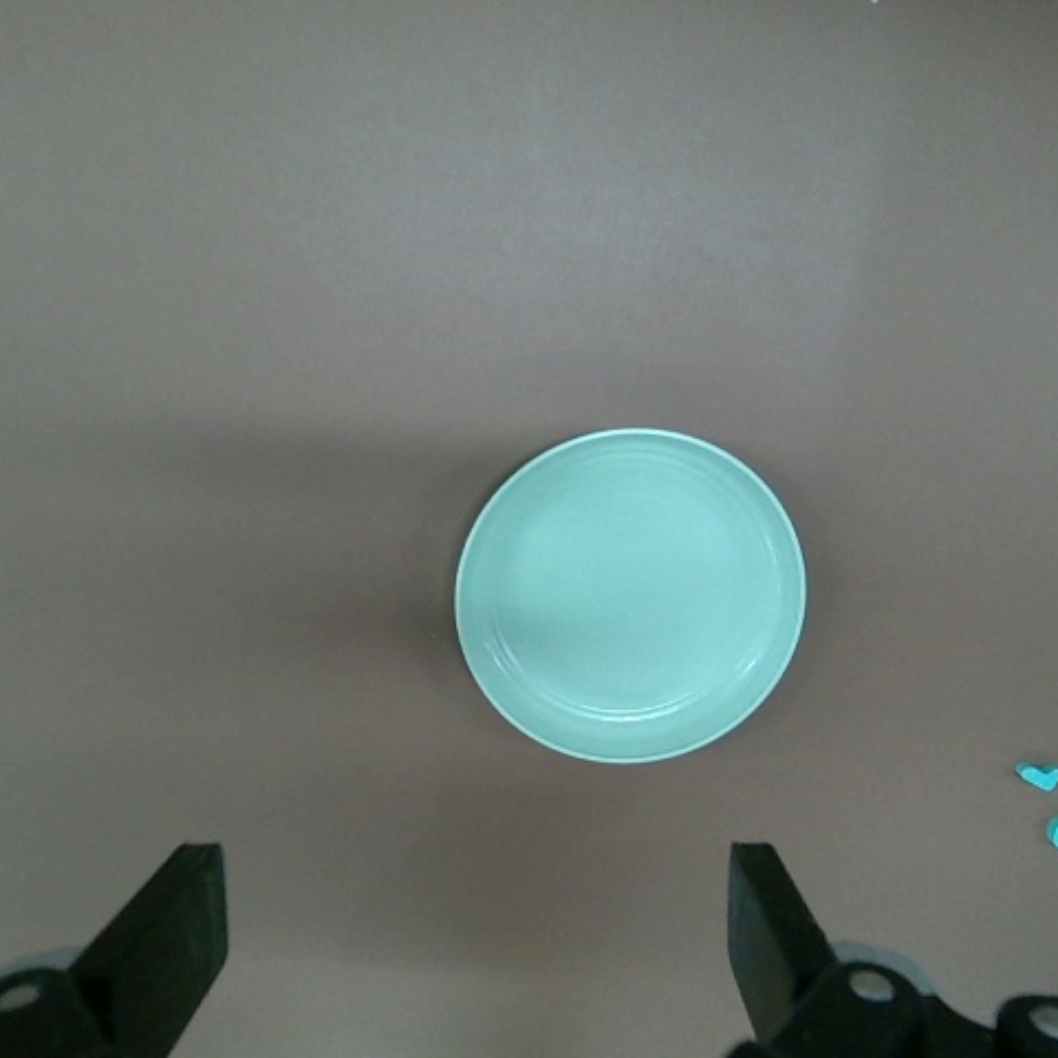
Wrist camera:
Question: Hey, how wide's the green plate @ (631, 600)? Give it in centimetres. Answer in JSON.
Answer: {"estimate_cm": 19.6}

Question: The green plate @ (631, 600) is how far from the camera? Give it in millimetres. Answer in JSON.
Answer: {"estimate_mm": 499}

